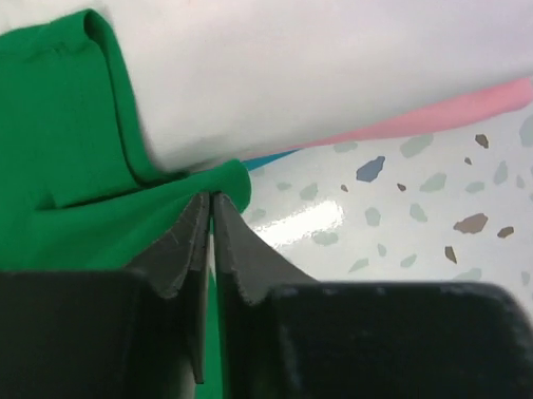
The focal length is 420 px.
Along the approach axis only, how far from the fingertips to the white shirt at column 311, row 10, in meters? approx. 0.07 m
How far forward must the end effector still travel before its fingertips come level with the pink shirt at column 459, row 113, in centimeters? approx. 6 cm
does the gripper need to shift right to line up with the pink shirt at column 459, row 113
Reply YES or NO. YES
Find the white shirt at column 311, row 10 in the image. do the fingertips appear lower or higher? lower
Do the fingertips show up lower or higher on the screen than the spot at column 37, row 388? higher
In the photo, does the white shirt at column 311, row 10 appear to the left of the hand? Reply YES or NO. NO
